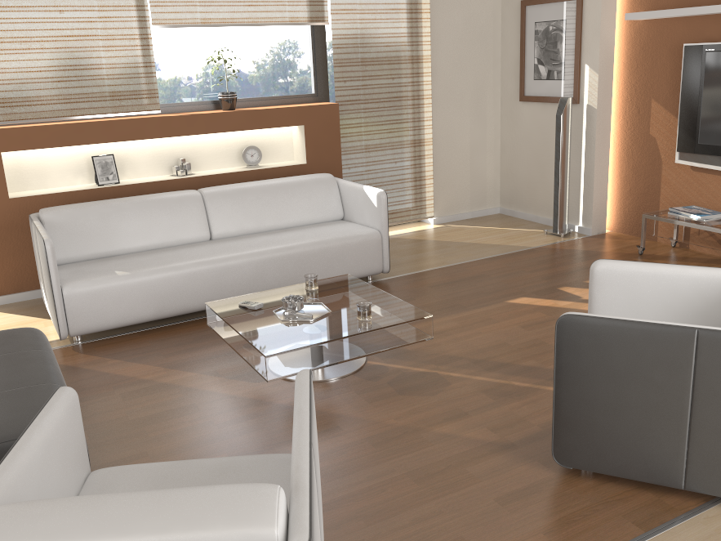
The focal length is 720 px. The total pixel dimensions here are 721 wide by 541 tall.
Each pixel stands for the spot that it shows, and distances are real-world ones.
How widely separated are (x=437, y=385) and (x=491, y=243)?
9.06ft

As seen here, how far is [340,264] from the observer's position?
16.4 ft

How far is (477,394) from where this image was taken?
344cm

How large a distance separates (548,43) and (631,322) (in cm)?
441

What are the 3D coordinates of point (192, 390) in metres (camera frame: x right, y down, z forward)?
(-0.84, 0.60, 3.63)

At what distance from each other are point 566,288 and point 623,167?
1.77 m

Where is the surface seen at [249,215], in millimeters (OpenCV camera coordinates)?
(-798, -396, 5209)

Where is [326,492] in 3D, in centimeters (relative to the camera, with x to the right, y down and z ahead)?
(-13, 83, 273)

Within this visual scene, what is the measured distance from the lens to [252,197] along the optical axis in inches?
206

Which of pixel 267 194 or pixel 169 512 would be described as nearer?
pixel 169 512

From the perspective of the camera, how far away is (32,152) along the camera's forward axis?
5223 mm

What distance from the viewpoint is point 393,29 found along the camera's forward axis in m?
6.20

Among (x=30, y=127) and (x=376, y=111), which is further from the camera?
(x=376, y=111)

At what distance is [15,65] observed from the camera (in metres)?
4.90

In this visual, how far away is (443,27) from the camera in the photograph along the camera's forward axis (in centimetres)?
645

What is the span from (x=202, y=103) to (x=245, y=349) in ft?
9.36

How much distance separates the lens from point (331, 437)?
311 centimetres

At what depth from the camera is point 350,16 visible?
5.98m

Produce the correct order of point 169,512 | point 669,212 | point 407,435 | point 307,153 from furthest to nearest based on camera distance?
1. point 307,153
2. point 669,212
3. point 407,435
4. point 169,512

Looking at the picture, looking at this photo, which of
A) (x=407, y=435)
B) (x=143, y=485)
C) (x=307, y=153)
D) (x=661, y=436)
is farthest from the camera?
(x=307, y=153)

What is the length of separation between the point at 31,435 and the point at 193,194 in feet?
11.0

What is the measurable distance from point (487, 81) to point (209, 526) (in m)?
6.05

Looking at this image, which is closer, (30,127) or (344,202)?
(30,127)
